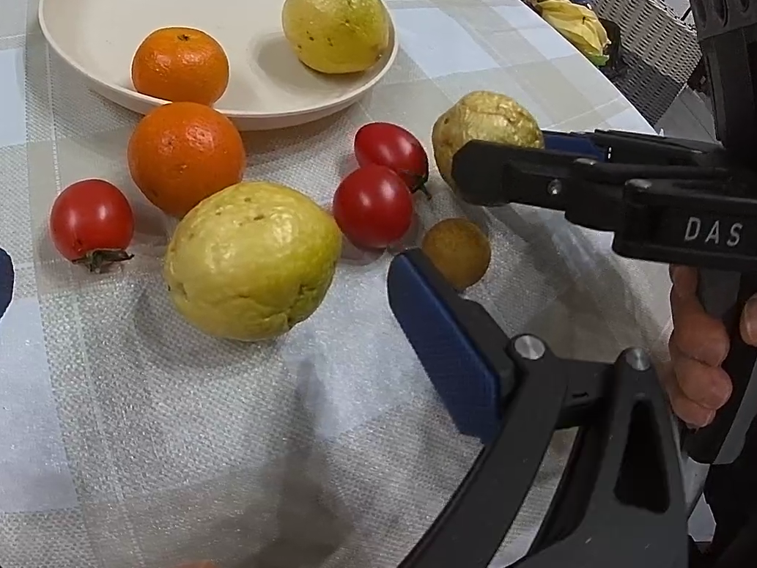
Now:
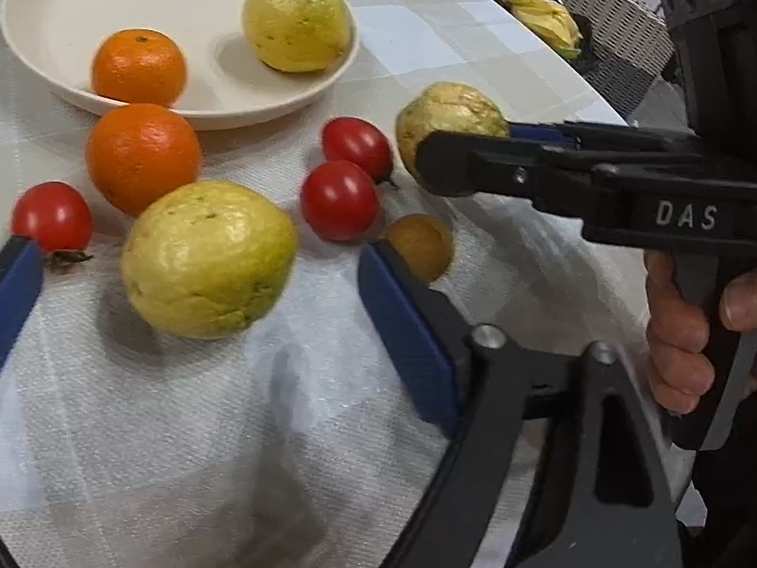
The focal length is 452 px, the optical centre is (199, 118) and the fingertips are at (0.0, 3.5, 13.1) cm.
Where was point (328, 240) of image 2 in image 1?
[362, 245]
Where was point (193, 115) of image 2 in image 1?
[235, 115]
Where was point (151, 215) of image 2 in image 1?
[196, 216]
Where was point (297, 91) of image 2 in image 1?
[338, 93]
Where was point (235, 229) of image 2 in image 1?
[283, 230]
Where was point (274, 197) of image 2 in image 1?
[315, 199]
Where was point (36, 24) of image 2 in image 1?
[74, 21]
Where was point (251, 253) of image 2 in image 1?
[298, 255]
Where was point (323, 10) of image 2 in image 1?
[364, 12]
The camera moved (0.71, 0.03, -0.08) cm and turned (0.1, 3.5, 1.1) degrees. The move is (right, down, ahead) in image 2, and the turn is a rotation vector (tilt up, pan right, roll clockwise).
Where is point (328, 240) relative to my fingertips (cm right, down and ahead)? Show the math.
Match in image 1: (362, 245)
Lens distortion: too large to triangulate
Depth by eye ≈ 18.4 cm
Right of the camera ≈ 5.6 cm
Down from the camera ≈ 5.2 cm
From the fingertips = (right, down, depth) − fingertips = (5.6, 5.2, 18.4) − (0.0, 3.5, 13.1) = (5.6, 1.7, 5.3) cm
Between the fingers? no
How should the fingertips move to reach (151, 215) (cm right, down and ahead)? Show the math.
Match in image 1: (196, 216)
Lens distortion: too large to triangulate
Depth by eye ≈ 14.5 cm
Right of the camera = (x − centre x) × depth ÷ focal length = (151 − 199) × 14.5 ÷ 452 = -1.5 cm
Down from the camera = (y − centre y) × depth ÷ focal length = (215 − 118) × 14.5 ÷ 452 = 3.1 cm
From the fingertips = (right, down, depth) − fingertips = (-1.5, 3.1, 14.5) − (0.0, 3.5, 13.1) = (-1.5, -0.4, 1.4) cm
Between the fingers? maybe
